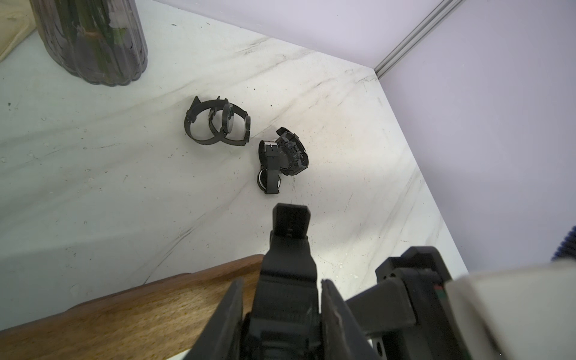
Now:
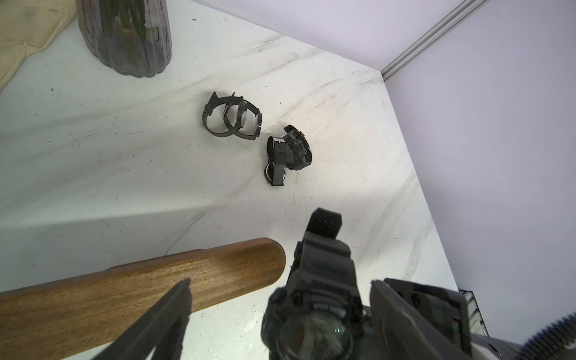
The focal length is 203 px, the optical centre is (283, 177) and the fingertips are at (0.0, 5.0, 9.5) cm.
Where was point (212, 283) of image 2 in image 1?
[194, 318]
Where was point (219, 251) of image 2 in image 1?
[202, 277]
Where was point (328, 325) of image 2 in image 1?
out of view
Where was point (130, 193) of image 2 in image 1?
[102, 215]
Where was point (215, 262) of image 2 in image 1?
[197, 291]
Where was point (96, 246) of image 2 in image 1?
[59, 280]
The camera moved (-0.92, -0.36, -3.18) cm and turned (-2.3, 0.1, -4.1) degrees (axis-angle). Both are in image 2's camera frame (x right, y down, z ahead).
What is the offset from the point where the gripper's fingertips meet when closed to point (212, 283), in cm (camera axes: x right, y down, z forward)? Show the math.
Match in image 1: (194, 318)
Lens distortion: small
Without the rotation = (194, 318) rotated by (2.3, -0.1, 4.1) degrees = (187, 300)
Disparity in x = 187 - 212 = -25 px
Pixels from centre = 187 - 283 = -96 px
Depth = (focal length × move right - pixels from centre × move ahead) / disparity = (203 × (-0.92) - (-96) × (-3.18)) / (-25) = (-186.76 - 305.28) / (-25) = -492.04 / (-25) = 19.7 cm
Right of the camera ≈ -6.9 cm
Down from the camera ≈ 9.7 cm
From the fingertips = (right, down, depth) - fingertips = (-6.9, 9.7, 19.7) - (0.0, 5.0, 9.5) = (-6.9, 4.7, 10.2) cm
Is that point where the fingertips would close? no
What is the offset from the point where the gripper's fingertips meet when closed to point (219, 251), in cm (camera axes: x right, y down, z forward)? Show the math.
Match in image 1: (202, 277)
Lens distortion: small
Without the rotation = (202, 277) rotated by (2.3, -0.1, 4.1) degrees = (197, 261)
Disparity in x = 197 - 219 = -22 px
Pixels from centre = 197 - 283 = -86 px
Depth = (focal length × move right - pixels from centre × move ahead) / disparity = (203 × (-0.92) - (-86) × (-3.18)) / (-22) = (-186.76 - 273.48) / (-22) = -460.24 / (-22) = 20.9 cm
Right of the camera ≈ -6.6 cm
Down from the camera ≈ 7.2 cm
From the fingertips = (right, down, depth) - fingertips = (-6.6, 7.2, 20.9) - (0.0, 5.0, 9.5) = (-6.6, 2.2, 11.4) cm
Is that point where the fingertips would close? no
